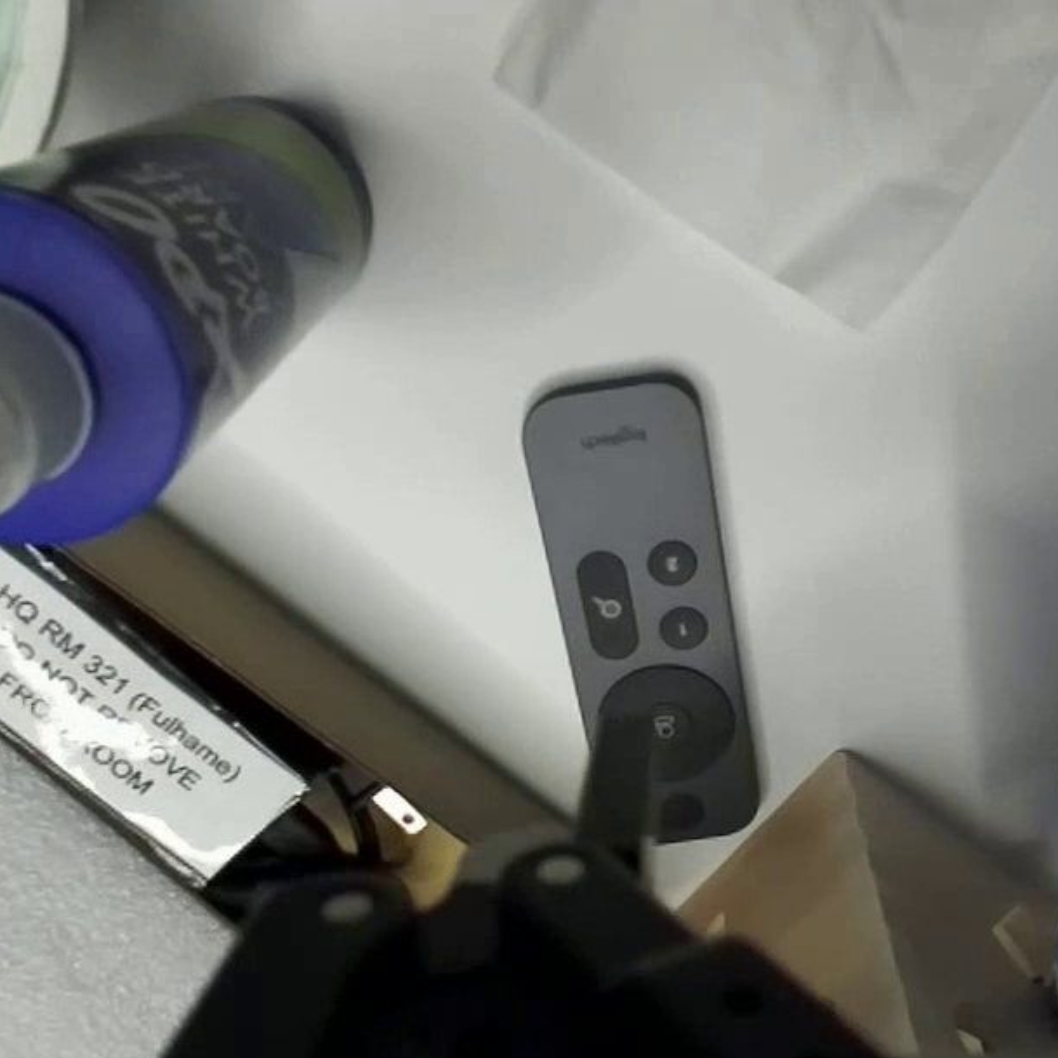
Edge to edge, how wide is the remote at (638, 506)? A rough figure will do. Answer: 5 cm.
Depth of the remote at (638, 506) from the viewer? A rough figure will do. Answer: 33 cm.
